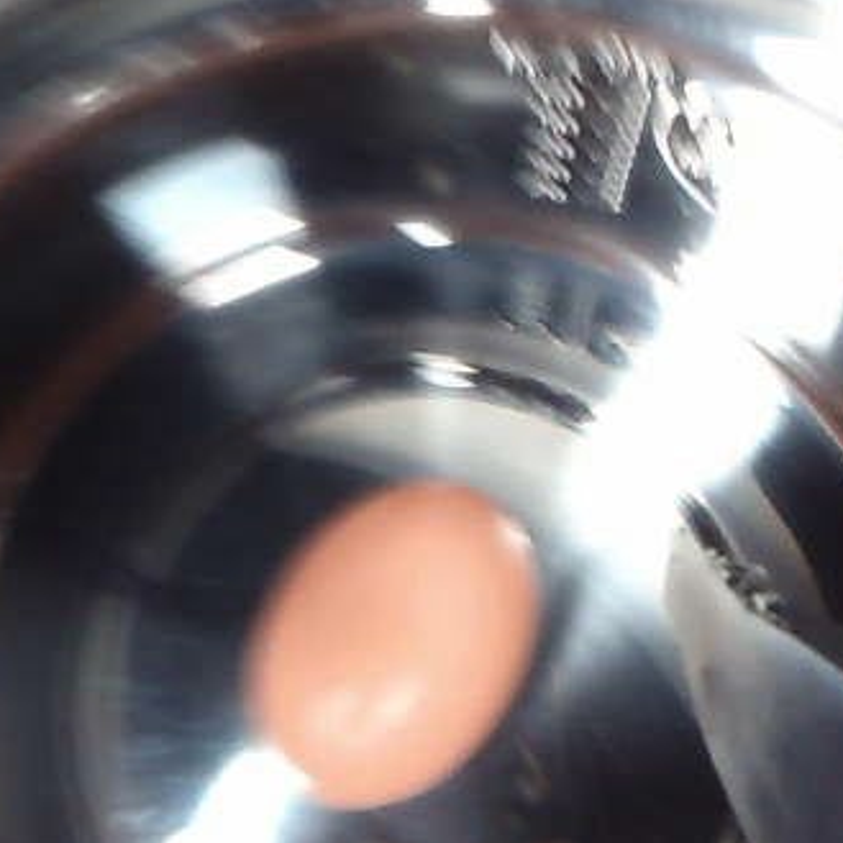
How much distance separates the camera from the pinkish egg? About 18.7 centimetres
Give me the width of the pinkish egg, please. About 5.5 centimetres
